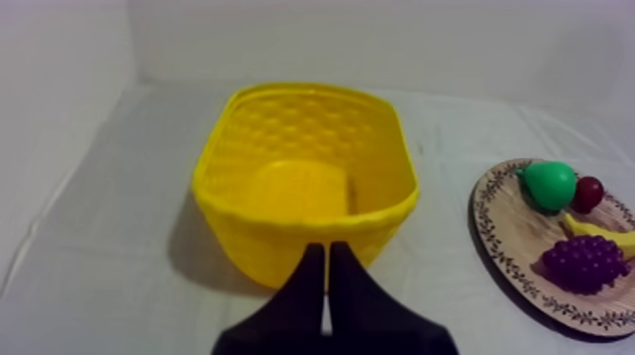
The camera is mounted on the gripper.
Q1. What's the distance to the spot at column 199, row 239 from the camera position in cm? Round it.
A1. The z-distance from the camera to the spot at column 199, row 239 is 39 centimetres.

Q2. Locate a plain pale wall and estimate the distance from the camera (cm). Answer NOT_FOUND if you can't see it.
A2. column 425, row 39, 65 centimetres

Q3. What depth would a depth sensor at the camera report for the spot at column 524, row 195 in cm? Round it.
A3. The distance from the camera to the spot at column 524, row 195 is 47 centimetres.

